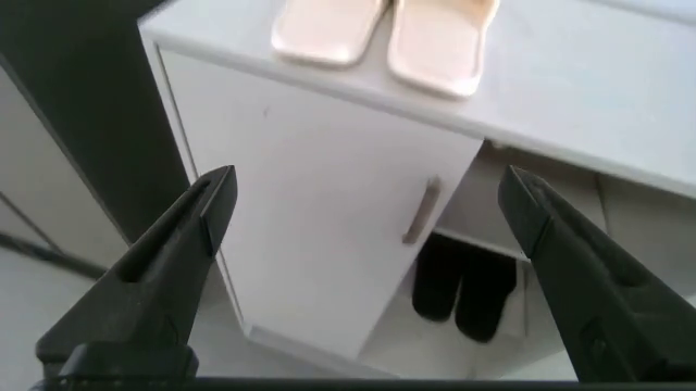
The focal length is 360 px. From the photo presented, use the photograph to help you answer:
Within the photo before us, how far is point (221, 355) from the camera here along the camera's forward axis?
35.82 inches

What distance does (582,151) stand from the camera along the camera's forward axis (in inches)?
10.32

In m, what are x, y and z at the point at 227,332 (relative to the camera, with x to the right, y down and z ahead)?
(-0.316, 0.371, 0.947)

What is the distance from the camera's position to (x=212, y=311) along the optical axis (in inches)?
38.55

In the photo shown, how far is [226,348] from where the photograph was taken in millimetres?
921

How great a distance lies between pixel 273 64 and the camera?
0.281m

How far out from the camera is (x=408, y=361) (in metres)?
0.801

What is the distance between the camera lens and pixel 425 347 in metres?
0.821

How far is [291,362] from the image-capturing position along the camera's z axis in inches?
35.33

